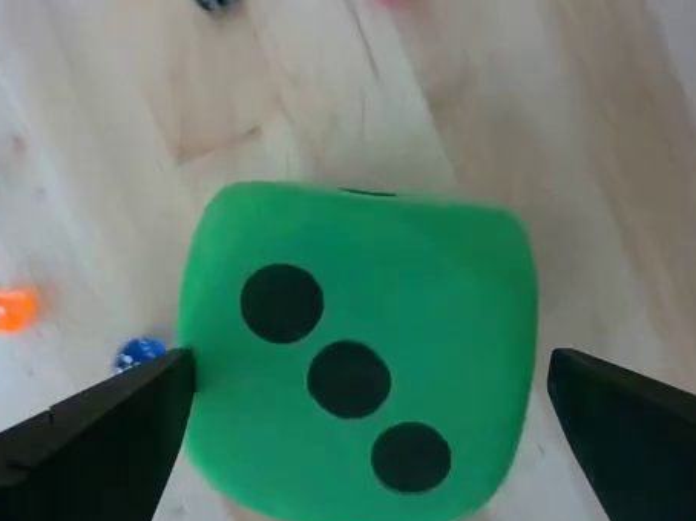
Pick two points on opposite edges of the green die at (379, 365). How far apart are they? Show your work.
Physical size ≈ 7.5 cm
Edge pixels: (185, 345), (531, 381)
Size in the image = √((531 - 185)² + (381 - 345)²) = 348 px
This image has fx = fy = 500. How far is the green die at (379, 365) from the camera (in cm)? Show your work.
Distance from the camera = focal length × physical size / size in the image = 500 × 7.5 / 348 = 10.8 cm
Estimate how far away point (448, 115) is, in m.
0.168
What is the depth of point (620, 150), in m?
0.165
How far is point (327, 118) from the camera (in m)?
0.172
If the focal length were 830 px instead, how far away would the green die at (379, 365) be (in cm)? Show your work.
Distance from the camera = focal length × physical size / size in the image = 830 × 7.5 / 348 = 17.9 cm
